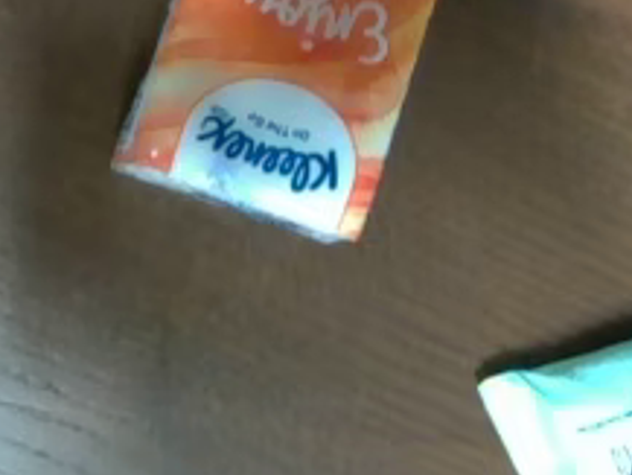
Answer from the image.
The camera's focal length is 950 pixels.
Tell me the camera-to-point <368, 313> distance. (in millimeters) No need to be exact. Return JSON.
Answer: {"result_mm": 225}
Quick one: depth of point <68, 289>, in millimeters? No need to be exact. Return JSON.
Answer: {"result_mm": 208}
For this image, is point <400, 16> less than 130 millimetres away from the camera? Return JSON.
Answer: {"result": false}
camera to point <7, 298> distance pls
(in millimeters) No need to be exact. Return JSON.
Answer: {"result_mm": 204}
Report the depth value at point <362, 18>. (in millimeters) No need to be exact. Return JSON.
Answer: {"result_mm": 194}
